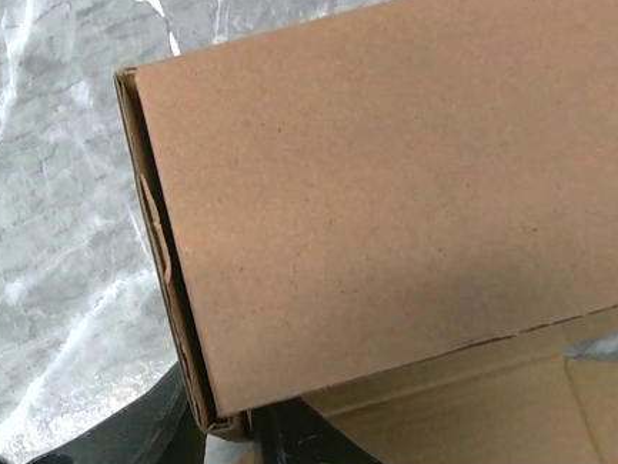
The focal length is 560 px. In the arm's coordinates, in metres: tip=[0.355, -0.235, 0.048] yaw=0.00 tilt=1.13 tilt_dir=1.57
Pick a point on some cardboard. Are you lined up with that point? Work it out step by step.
Cardboard: at (411, 179)
Going straight down, the gripper lands at: (229, 362)
Gap right in the image ≈ 0.031 m
Gap up in the image ≈ 0.019 m
Image right, in the arm's axes = (cos(yaw), sin(yaw)) = (cos(0.00), sin(0.00)) = (1.000, 0.000)
Image up, in the arm's axes = (-sin(yaw), cos(yaw)) = (0.000, 1.000)
Move = gap right · image right + gap up · image up = 0.031 · (1.000, 0.000) + 0.019 · (0.000, 1.000) = (0.031, 0.019) m
Target = tip + move = (0.355, -0.235) + (0.031, 0.019) = (0.386, -0.216) m
Length of the move = √(0.031² + 0.019²) = 0.036 m
Lined up (within 0.02 m)? 0.036 ≥ 0.02, so no
